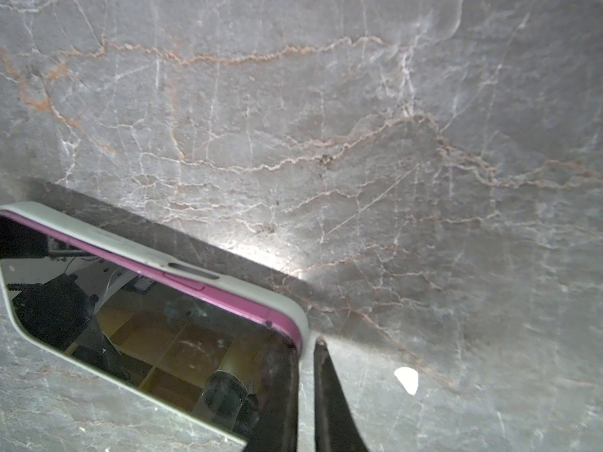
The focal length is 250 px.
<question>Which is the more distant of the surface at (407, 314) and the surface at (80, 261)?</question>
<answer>the surface at (80, 261)</answer>
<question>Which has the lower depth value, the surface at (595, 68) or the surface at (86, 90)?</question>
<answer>the surface at (595, 68)</answer>
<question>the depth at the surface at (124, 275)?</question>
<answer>roughly 0.120 metres</answer>
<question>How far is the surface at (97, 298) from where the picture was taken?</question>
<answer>roughly 0.126 metres</answer>
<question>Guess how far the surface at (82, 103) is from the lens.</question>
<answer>roughly 0.108 metres</answer>
